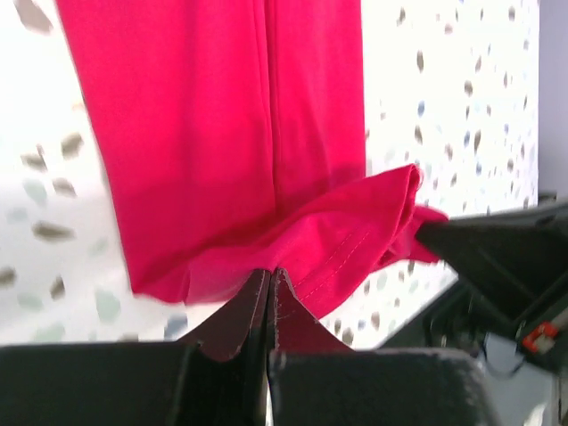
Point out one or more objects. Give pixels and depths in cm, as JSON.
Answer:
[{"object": "pink t-shirt", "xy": [231, 133], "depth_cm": 22.9}]

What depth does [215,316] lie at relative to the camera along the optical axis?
9.1 cm

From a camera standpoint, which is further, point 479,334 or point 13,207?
point 479,334

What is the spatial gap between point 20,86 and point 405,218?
20.3cm

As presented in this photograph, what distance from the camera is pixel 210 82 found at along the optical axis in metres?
0.218

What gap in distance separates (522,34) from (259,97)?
43.8 centimetres

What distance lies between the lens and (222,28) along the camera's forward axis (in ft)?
0.707

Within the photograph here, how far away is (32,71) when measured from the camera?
171 millimetres

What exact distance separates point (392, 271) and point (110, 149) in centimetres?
28.5

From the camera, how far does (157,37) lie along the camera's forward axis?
0.197 meters

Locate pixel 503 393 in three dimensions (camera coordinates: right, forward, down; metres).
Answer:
(0.355, 0.546, 0.292)

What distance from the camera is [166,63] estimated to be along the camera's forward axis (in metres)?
0.203

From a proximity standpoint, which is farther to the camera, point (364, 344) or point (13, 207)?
point (364, 344)

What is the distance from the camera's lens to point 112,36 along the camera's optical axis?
186 millimetres

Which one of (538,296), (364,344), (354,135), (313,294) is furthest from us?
(364,344)

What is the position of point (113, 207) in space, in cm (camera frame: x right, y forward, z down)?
(-9.8, 20.0, -0.3)

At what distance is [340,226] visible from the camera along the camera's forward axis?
0.184 m

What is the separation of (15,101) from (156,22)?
83 millimetres
